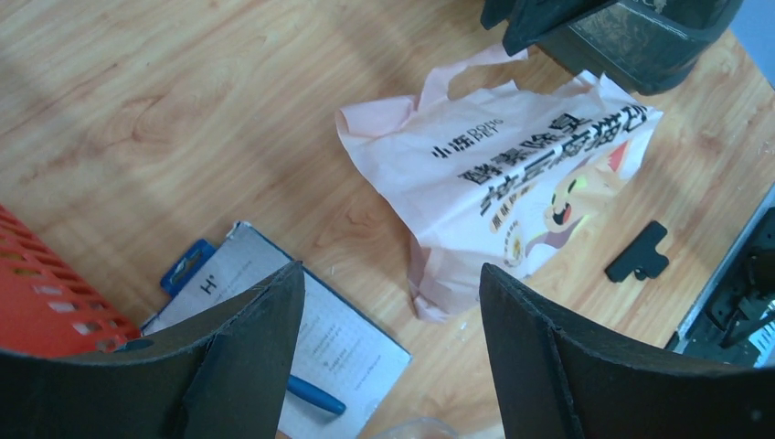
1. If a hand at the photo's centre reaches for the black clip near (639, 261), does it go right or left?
Right.
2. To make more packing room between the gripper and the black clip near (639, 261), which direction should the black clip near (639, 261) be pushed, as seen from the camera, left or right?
Right.
